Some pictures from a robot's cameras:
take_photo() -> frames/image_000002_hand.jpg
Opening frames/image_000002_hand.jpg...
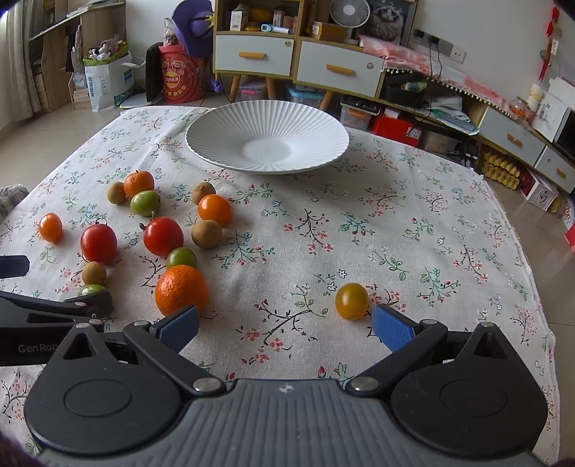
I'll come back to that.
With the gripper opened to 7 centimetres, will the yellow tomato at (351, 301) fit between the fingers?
Yes

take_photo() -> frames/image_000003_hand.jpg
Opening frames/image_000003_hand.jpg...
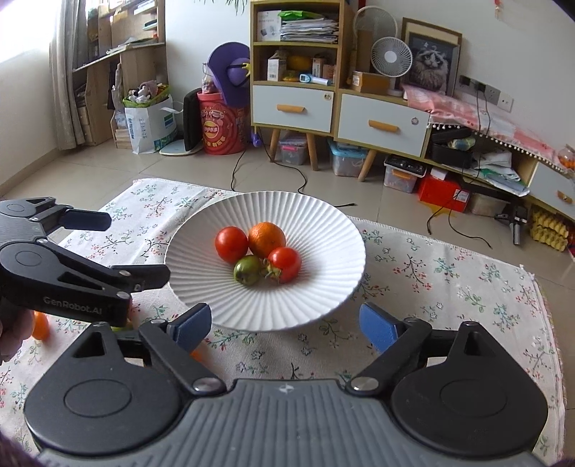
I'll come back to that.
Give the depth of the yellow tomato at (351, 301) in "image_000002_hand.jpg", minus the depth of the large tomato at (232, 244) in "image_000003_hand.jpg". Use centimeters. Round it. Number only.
-7

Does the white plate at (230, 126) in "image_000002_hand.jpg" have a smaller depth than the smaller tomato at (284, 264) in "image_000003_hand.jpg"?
No

